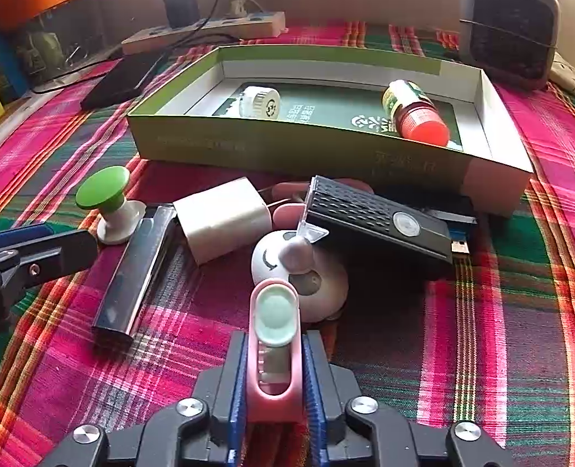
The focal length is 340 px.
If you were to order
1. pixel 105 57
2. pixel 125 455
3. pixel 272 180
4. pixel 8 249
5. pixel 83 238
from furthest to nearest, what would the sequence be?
pixel 105 57 → pixel 272 180 → pixel 83 238 → pixel 8 249 → pixel 125 455

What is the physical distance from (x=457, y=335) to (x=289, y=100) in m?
0.213

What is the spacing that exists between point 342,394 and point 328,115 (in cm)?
20.5

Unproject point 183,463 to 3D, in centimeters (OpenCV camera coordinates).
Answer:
(-2.2, 4.9, 5.8)

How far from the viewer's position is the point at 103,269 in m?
0.159

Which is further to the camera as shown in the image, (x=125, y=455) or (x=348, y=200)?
(x=348, y=200)

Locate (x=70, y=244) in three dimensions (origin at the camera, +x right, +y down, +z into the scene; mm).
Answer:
(-94, 3, 127)

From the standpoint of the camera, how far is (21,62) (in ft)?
1.385

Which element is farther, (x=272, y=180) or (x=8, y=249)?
(x=272, y=180)

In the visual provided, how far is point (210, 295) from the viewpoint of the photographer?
14.6cm

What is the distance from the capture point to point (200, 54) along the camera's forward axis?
37.3 centimetres

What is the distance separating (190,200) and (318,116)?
0.416ft

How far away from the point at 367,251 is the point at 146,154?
16.2cm

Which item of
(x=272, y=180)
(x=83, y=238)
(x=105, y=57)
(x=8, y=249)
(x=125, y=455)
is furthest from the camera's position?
(x=105, y=57)

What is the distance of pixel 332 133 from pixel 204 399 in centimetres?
13.4

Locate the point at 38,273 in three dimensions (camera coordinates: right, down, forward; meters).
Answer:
(-0.097, 0.014, 0.107)

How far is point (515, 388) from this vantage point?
0.105 meters

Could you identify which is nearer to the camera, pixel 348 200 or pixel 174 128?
pixel 348 200

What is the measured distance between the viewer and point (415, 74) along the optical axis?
0.254 m

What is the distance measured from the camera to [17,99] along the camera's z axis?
0.441 meters

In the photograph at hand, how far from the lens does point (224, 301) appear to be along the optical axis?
0.143m

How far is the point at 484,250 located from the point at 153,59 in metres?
0.415

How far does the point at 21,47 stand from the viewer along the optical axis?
0.404m
